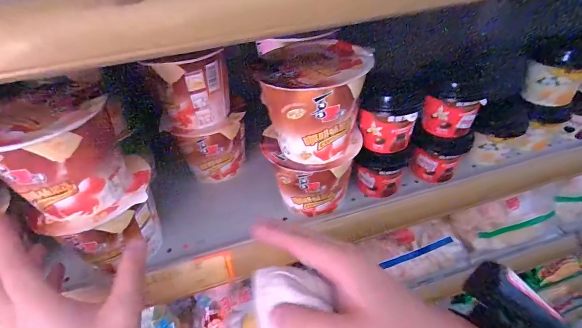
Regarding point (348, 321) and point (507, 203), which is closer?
point (348, 321)

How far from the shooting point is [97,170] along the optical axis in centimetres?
26.2

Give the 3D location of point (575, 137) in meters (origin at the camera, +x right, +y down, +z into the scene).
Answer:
(0.388, -0.036, 0.438)

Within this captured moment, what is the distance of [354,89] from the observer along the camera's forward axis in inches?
10.45

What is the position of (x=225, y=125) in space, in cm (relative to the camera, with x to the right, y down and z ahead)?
(-7.9, -4.6, 38.4)

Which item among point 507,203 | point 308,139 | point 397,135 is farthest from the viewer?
point 507,203

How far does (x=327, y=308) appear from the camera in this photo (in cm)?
22.4

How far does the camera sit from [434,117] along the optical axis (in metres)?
0.341

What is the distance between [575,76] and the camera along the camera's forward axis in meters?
0.365

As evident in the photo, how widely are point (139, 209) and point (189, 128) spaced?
0.113 m

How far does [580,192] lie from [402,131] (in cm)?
51.2

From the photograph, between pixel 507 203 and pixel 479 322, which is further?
pixel 507 203

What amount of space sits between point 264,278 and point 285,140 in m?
0.128

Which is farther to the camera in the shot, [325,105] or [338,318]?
[325,105]

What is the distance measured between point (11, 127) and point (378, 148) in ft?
1.034

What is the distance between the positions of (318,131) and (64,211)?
22.3cm

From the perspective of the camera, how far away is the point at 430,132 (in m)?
0.354

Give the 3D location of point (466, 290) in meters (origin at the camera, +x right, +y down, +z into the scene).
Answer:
(0.139, 0.100, 0.255)

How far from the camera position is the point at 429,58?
321 mm

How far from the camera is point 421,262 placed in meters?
0.511

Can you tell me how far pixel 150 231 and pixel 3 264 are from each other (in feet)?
0.386

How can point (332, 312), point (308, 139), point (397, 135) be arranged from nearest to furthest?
1. point (332, 312)
2. point (308, 139)
3. point (397, 135)

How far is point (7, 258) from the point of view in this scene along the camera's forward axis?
230mm
